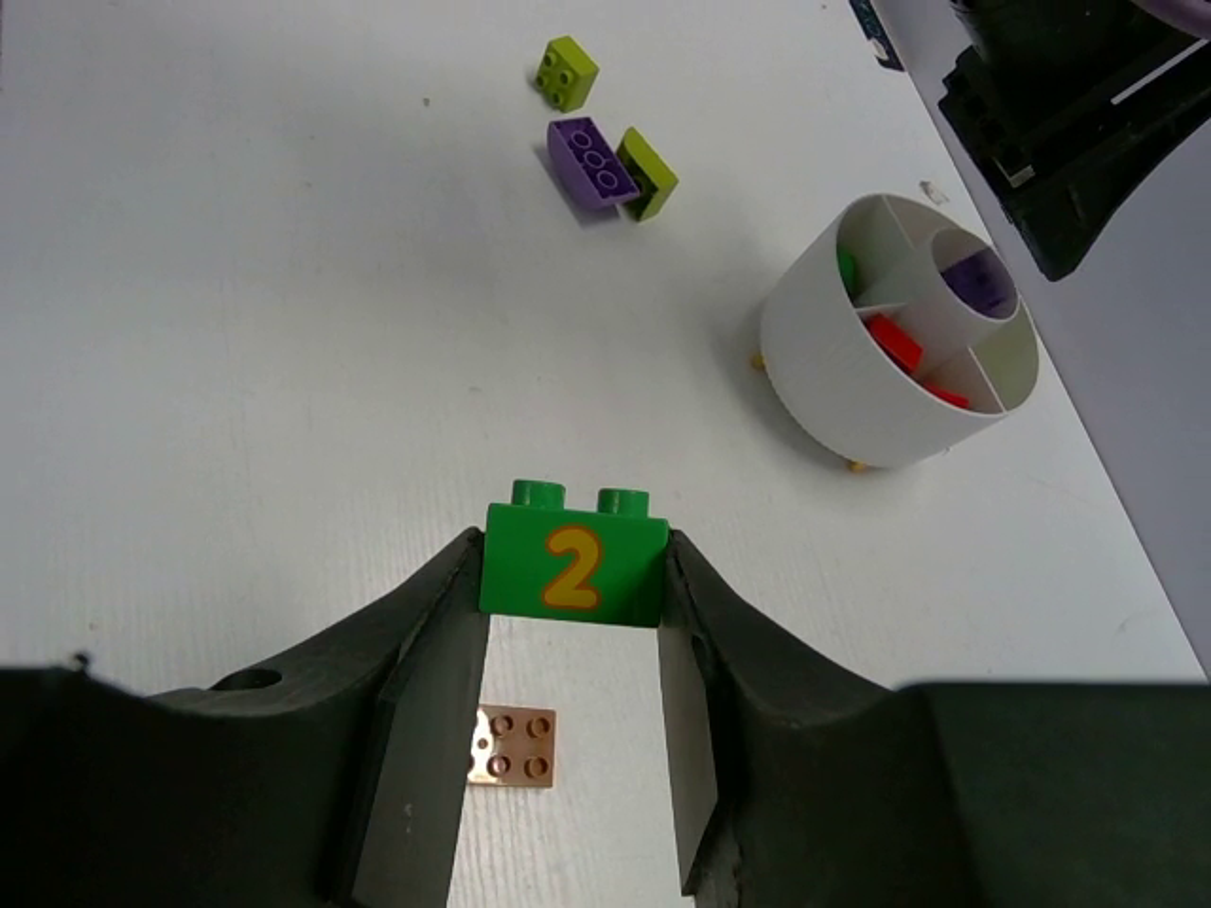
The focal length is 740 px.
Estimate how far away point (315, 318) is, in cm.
36.3
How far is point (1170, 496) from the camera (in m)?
0.540
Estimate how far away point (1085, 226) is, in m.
0.334
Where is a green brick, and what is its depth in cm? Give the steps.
Location: (564, 566)
Opposite edges: (484, 545), (663, 561)
Span in the image = √((663 − 484)² + (561 − 545)²) = 180 px
True span ≈ 3.1 cm
Distance from the camera = focal length × true span / span in the image = 740 × 3.1 / 180 = 12.7 cm
